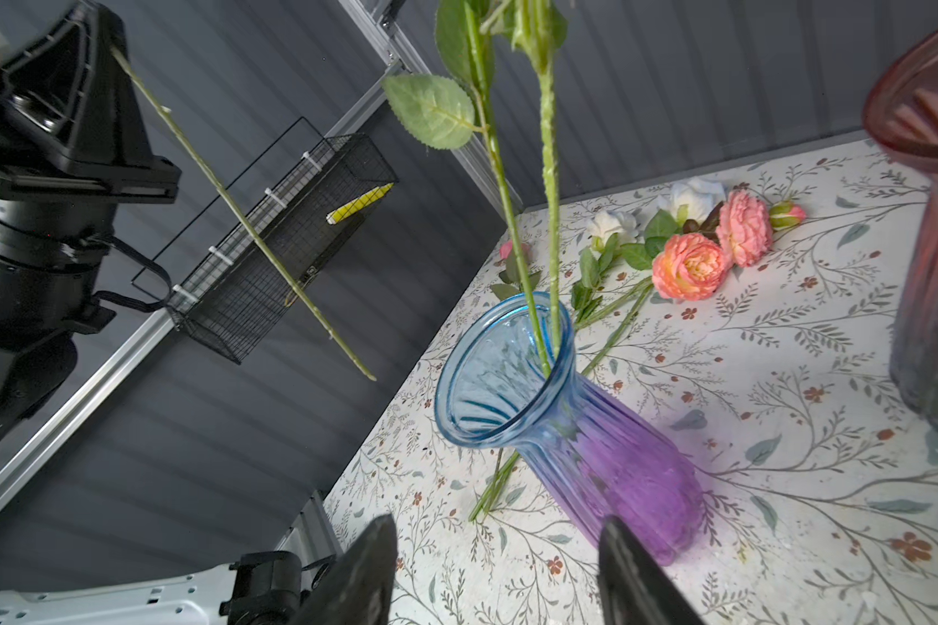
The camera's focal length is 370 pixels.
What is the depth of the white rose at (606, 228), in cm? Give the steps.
True size: about 6.7 cm
Edge pixels: (588, 234), (635, 221)
Size in pixels = sqrt((635 - 588)^2 + (234 - 221)^2) = 49 px
Depth = focal length * true size / size in pixels = 370 * 6.7 / 49 = 50.6 cm
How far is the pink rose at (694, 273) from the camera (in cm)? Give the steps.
True size: about 6.8 cm
Edge pixels: (662, 251), (716, 288)
Size in pixels = sqrt((716 - 662)^2 + (288 - 251)^2) = 65 px
Depth = focal length * true size / size in pixels = 370 * 6.8 / 65 = 38.7 cm
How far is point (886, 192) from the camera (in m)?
0.361
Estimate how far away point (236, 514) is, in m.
0.666
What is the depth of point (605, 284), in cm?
54.6
